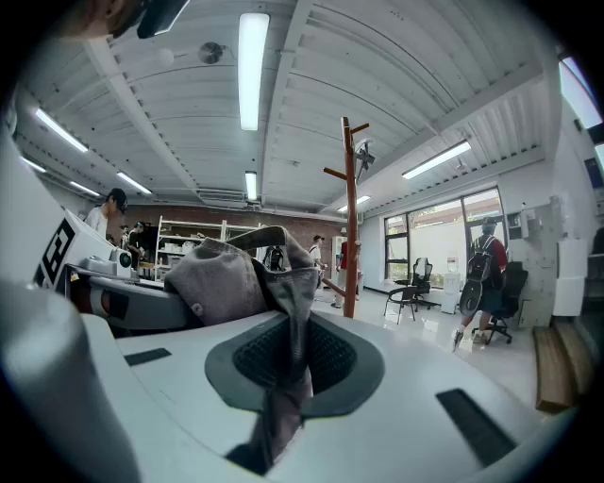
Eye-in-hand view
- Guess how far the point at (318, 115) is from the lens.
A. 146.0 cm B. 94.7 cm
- A.
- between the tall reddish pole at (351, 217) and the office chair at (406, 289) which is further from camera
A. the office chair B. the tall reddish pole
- A.
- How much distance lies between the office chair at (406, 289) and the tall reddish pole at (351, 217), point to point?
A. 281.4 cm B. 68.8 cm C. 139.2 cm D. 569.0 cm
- A.
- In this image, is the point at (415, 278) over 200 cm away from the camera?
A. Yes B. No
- A.
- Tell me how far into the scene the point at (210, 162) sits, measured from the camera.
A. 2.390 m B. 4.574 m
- A.
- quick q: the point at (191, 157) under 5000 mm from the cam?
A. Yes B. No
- A.
